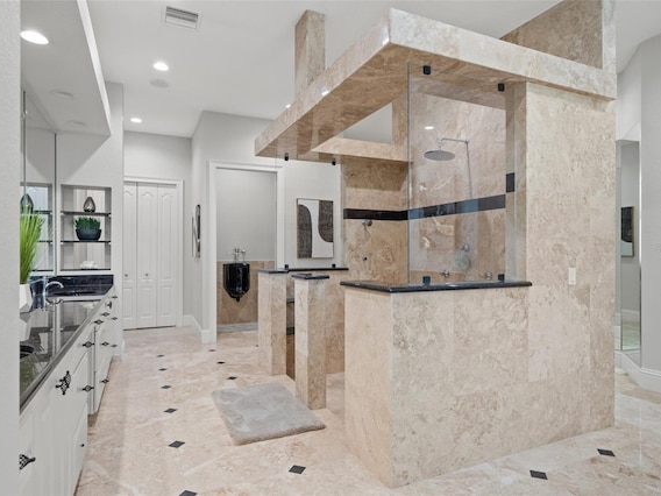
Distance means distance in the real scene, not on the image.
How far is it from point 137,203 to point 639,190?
6.36 metres

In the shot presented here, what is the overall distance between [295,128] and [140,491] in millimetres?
2784

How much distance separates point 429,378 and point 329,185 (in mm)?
2591

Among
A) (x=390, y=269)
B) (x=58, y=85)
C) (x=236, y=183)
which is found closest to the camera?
(x=58, y=85)

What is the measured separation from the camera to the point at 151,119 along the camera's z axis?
569 cm

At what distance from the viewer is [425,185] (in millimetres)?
2773

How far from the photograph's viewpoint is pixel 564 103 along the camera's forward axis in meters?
2.69

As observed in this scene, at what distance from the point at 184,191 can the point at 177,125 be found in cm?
109

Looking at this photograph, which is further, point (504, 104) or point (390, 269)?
point (390, 269)

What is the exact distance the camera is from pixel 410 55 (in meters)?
2.24

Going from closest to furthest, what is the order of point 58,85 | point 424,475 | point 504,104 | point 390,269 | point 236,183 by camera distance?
point 424,475 < point 504,104 < point 58,85 < point 390,269 < point 236,183

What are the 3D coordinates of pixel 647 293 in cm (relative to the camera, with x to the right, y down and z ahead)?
(284, 41, 371)

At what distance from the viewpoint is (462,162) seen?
9.36 ft

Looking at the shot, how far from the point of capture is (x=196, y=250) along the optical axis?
5.88 metres

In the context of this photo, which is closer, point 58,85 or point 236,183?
point 58,85

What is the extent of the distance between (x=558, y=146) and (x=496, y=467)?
78.7 inches

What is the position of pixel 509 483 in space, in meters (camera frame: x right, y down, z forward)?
(0.94, 1.24, 2.17)

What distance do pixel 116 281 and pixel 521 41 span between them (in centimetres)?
466

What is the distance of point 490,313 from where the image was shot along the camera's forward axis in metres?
2.40

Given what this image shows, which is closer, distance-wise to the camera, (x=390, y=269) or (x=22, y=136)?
(x=22, y=136)

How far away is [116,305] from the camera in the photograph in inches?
174

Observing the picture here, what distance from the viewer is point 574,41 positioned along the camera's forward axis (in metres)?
3.05

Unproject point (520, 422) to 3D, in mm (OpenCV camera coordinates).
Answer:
(1159, 1061, 2514)
